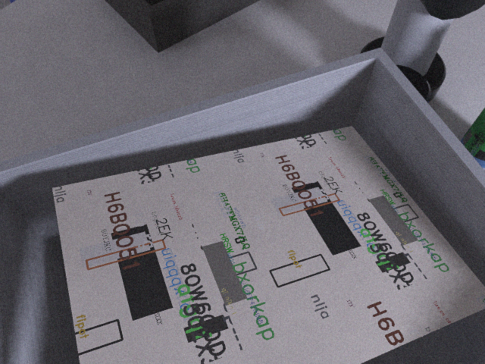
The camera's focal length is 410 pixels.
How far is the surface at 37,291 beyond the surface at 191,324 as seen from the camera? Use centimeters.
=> about 9.8 cm
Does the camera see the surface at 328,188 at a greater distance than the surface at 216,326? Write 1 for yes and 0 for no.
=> 1
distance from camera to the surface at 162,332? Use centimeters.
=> about 27.2 cm
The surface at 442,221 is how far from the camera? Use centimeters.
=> about 40.2 cm
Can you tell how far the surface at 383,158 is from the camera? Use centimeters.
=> about 46.5 cm
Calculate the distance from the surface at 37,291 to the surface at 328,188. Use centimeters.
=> about 28.1 cm
